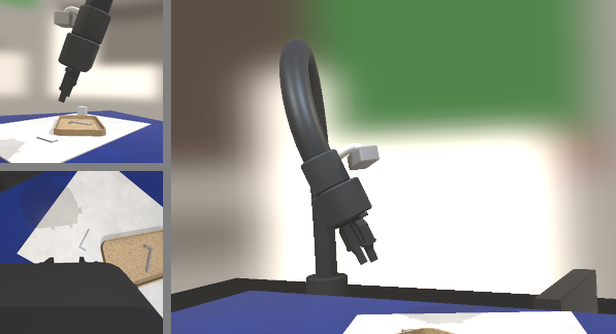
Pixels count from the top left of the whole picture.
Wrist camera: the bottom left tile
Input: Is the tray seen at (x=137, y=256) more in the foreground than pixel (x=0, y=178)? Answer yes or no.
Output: Yes
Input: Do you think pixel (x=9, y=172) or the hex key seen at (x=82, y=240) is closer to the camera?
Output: hex key seen at (x=82, y=240)
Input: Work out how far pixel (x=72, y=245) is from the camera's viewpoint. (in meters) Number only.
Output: 0.249
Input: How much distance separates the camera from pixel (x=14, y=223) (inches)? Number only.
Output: 9.1
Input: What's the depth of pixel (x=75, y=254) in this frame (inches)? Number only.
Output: 9.8
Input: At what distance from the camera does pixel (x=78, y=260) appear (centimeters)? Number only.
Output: 24.8
